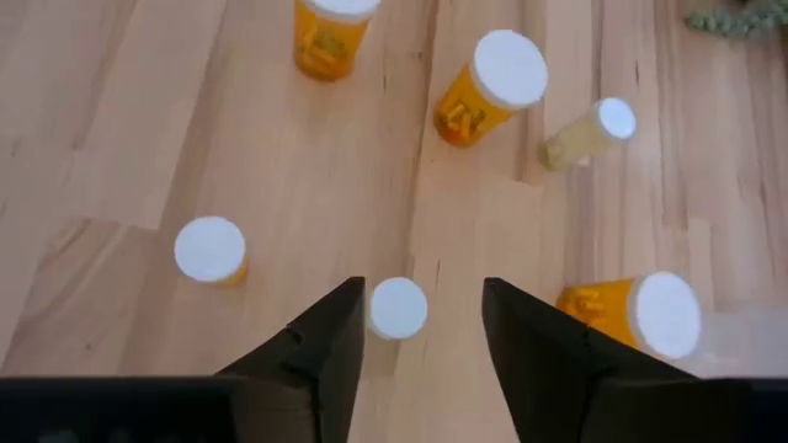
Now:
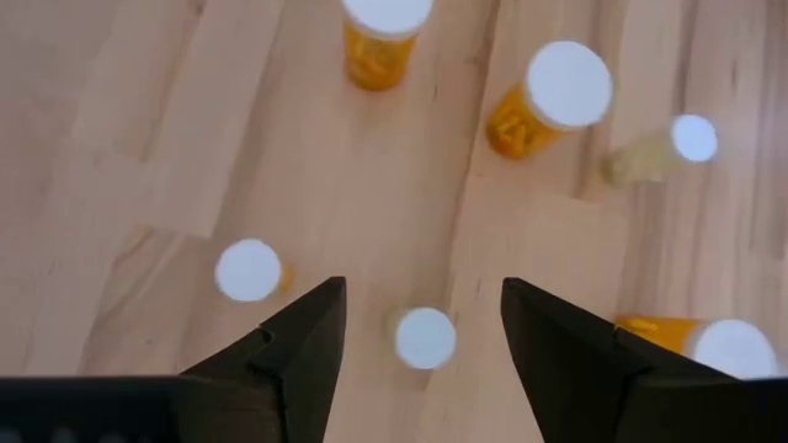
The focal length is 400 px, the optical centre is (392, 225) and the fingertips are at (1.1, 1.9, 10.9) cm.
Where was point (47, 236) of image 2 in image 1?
out of view
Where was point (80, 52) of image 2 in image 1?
out of view
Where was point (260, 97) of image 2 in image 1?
[206, 86]
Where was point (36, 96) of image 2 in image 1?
out of view
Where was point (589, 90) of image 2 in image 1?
[529, 73]
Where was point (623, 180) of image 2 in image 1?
[559, 161]
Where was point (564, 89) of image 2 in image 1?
[507, 71]
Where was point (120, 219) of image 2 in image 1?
[48, 211]
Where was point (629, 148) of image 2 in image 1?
[563, 131]
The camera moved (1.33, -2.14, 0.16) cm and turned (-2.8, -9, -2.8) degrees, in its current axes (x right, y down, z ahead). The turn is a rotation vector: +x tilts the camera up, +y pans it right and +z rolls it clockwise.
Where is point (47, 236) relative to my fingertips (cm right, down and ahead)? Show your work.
Match in image 1: out of view, so can't triangulate
Estimated depth ≈ 21.6 cm
Right of the camera ≈ -18.9 cm
Down from the camera ≈ 0.6 cm
From the fingertips = (right, down, depth) − fingertips = (-18.9, 0.6, 21.6) − (1.1, 1.9, 10.9) = (-20.0, -1.3, 10.7) cm
Between the fingers? no
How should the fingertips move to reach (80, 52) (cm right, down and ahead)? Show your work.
Match in image 1: out of view, so can't triangulate
Estimated depth ≈ 23.3 cm
Right of the camera ≈ -18.4 cm
Down from the camera ≈ -10.2 cm
From the fingertips = (right, down, depth) − fingertips = (-18.4, -10.2, 23.3) − (1.1, 1.9, 10.9) = (-19.5, -12.1, 12.4) cm
Between the fingers? no
